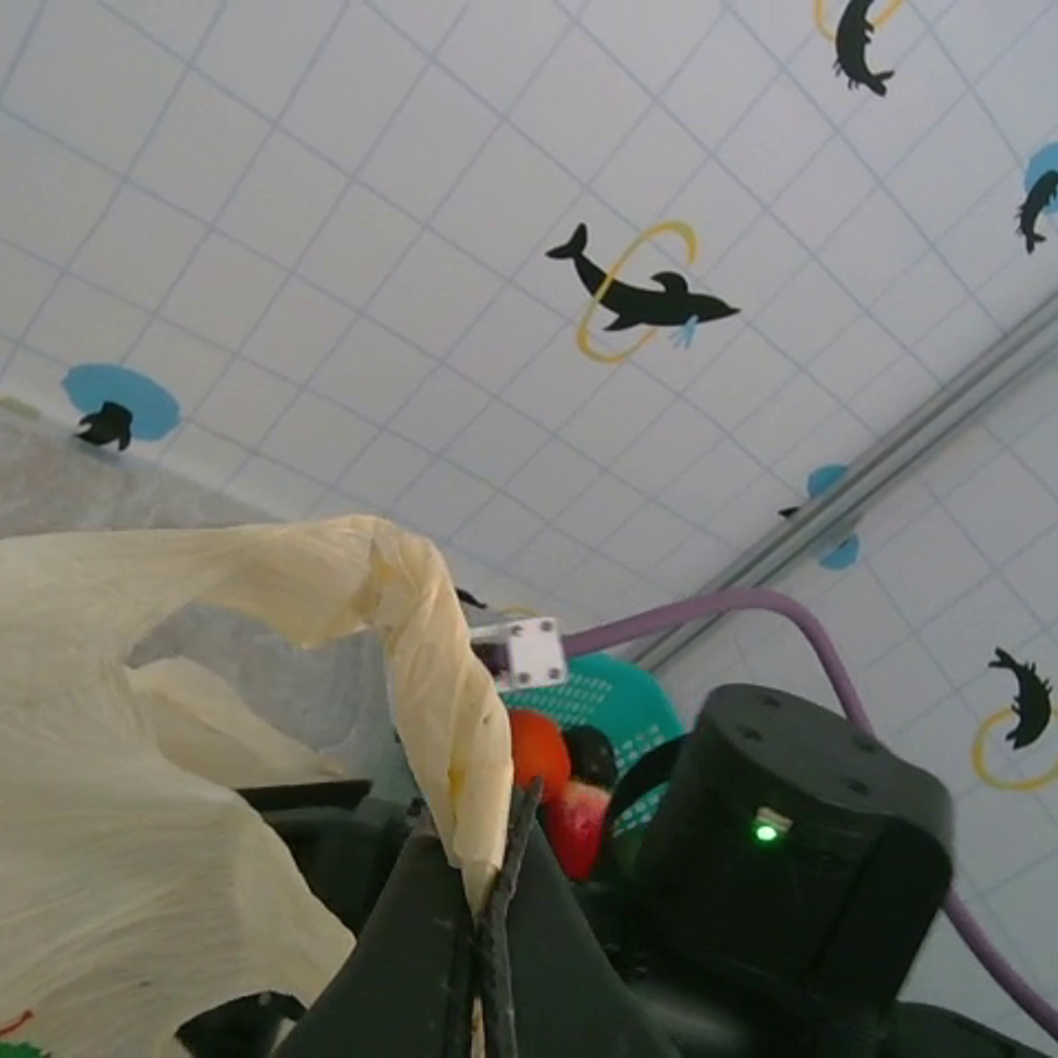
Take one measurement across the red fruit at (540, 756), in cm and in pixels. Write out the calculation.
Actual size: about 6.0 cm
Endpoints: (538, 713), (543, 792)
Size in the image = sqrt((543 - 538)^2 + (792 - 713)^2) = 79 px
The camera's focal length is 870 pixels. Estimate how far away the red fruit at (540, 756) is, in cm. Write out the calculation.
Depth = focal length * actual size / size in the image = 870 * 6.0 / 79 = 66.1 cm
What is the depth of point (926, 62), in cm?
61.8
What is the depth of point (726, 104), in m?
0.61
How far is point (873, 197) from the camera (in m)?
0.68
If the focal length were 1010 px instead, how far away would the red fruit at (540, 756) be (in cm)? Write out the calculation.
Depth = focal length * actual size / size in the image = 1010 * 6.0 / 79 = 76.7 cm
